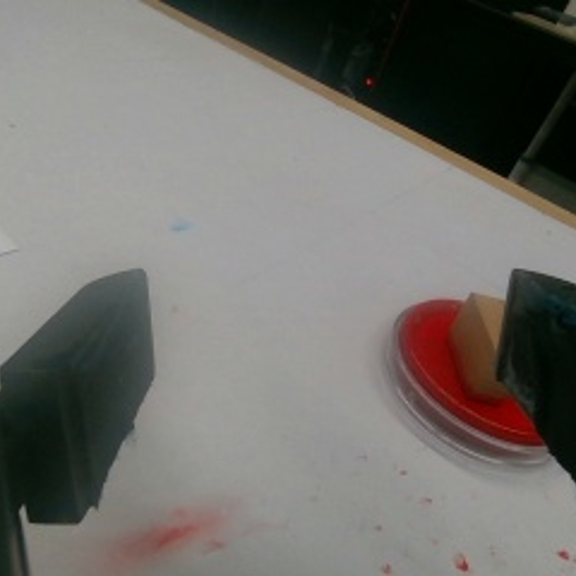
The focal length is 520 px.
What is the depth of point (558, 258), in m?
0.347
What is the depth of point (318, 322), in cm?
22.5
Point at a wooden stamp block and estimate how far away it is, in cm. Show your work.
Pixel: (476, 344)
Edge pixels: (476, 293), (484, 396)
Span in the image = sqrt((484 - 476)^2 + (396 - 293)^2) = 103 px
Real span ≈ 4.0 cm
Depth = focal length * real span / span in the image = 520 * 4.0 / 103 = 20.2 cm
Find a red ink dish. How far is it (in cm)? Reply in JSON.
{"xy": [430, 366], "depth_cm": 19.7}
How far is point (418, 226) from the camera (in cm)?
32.6
